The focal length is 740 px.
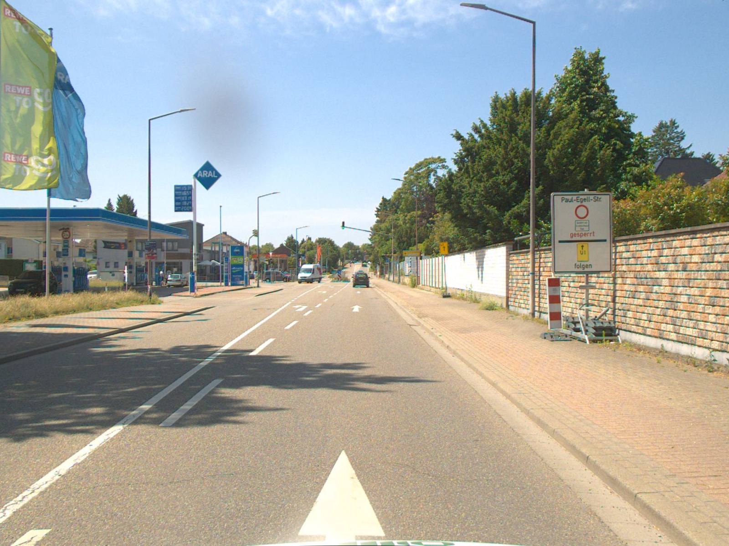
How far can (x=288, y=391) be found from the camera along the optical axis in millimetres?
9248

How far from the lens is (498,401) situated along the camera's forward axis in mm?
8805

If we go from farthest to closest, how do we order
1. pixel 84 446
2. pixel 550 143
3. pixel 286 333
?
1. pixel 550 143
2. pixel 286 333
3. pixel 84 446

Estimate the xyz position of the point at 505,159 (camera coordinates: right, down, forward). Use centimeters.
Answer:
(574, -439, 2986)

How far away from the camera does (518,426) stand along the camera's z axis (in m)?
7.37

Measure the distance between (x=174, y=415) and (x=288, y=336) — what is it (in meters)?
9.44

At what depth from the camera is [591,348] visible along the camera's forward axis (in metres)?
13.4

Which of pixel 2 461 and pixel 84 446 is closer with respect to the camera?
pixel 2 461

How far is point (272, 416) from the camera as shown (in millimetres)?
7708

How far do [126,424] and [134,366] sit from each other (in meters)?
4.92

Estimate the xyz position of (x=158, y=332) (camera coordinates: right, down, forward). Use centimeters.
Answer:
(-547, 151, 1945)

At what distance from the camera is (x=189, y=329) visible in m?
20.3

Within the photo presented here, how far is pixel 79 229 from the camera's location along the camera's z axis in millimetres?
48521

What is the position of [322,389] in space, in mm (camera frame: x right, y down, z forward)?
(-552, 1448, 9591)

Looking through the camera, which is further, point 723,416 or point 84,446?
point 723,416

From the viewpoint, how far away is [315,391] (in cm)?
927

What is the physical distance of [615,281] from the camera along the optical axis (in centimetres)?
1543

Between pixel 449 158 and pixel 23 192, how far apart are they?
1669 centimetres

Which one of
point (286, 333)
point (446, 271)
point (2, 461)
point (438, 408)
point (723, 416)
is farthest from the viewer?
point (446, 271)

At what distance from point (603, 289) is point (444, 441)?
33.5 feet

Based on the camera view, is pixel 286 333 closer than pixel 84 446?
No

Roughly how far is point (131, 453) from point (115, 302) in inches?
1031

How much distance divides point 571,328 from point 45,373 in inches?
411
